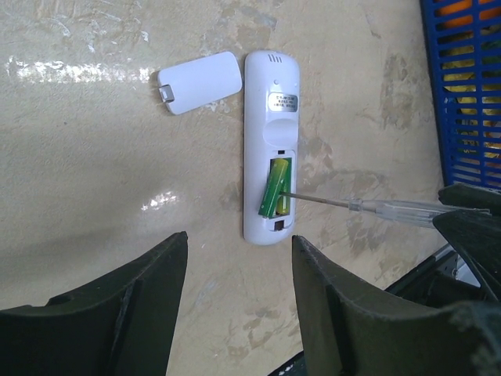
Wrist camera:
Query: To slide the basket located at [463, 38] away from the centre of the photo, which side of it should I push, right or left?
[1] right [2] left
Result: 2
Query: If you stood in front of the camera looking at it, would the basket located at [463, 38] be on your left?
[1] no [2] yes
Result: 2
